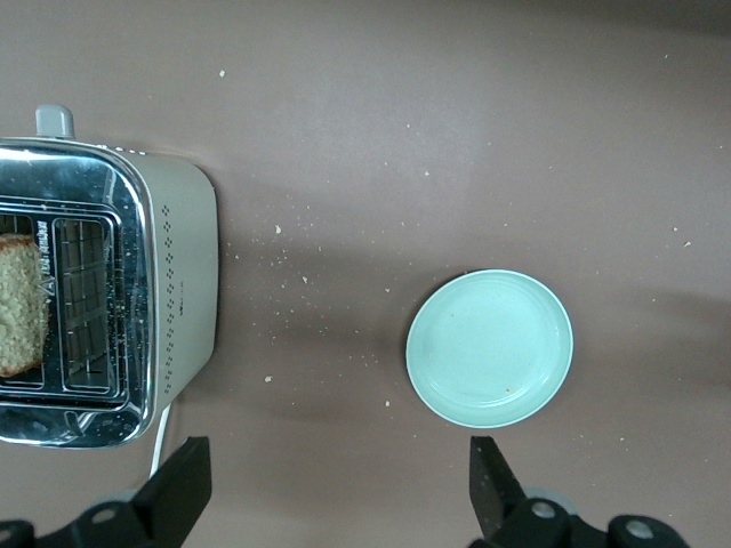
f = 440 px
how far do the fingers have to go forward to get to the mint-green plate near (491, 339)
about 0.371 meters

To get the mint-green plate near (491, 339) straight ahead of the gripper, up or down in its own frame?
down

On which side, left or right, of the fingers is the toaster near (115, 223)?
left

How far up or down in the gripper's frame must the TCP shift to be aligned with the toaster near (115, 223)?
up by 0.089 meters

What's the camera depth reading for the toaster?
about 0.325 meters

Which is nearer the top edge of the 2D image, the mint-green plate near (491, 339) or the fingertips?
the mint-green plate near (491, 339)

